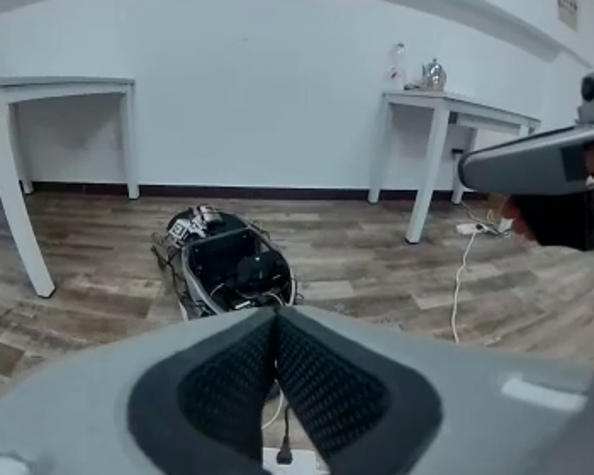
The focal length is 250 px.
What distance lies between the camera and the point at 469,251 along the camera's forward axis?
4.237ft

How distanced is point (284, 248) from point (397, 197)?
1080 mm

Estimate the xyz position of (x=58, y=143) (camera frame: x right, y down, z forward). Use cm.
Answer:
(-160.6, -56.4, 123.4)

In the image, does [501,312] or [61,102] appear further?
[61,102]

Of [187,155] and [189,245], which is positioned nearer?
[189,245]

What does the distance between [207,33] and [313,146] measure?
939mm

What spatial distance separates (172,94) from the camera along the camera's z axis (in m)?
1.24

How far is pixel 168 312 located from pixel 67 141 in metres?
1.45

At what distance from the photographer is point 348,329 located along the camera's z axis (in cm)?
9.5

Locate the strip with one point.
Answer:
(292, 469)

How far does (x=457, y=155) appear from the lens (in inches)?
68.33

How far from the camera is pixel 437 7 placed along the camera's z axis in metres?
1.17

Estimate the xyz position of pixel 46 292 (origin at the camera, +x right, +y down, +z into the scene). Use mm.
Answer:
(-913, 253, 719)

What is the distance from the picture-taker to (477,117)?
1.07 m

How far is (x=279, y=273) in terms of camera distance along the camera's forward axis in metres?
0.87

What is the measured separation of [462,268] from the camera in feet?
3.82

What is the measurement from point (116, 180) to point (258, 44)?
4.195ft

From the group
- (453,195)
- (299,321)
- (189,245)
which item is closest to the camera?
(299,321)
